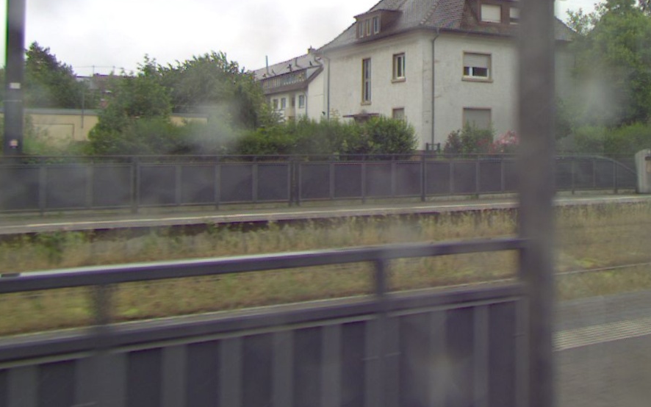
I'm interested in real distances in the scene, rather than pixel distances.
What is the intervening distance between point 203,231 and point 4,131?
8746 millimetres

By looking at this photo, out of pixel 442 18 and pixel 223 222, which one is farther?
pixel 442 18

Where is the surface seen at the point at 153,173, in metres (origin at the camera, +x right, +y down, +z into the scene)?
(-2.92, -0.51, 12.68)

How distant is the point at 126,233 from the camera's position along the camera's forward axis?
10199 millimetres

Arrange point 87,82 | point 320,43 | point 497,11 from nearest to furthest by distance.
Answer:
point 497,11
point 320,43
point 87,82

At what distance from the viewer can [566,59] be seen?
40184 mm

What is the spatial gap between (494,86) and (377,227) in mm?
28354

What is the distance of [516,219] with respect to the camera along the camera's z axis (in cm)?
1259

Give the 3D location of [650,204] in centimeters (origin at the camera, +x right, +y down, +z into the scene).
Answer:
(669, 3, 1449)

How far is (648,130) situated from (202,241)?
21853 mm

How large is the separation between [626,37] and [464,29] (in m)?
8.22

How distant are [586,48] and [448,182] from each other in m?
23.8

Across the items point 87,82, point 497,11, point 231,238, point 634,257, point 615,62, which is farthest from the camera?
point 87,82

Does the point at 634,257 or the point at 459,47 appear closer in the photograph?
the point at 634,257

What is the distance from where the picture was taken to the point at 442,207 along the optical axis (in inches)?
486

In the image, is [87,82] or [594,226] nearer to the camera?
[594,226]

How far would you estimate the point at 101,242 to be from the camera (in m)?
10.0

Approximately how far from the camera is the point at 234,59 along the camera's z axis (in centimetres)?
7267

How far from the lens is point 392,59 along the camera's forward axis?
38721mm

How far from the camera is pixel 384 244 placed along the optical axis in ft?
33.2

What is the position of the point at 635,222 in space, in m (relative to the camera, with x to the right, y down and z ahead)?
(5.29, 0.33, 12.09)

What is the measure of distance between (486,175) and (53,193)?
8.81 metres

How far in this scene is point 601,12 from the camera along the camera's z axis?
36241 millimetres
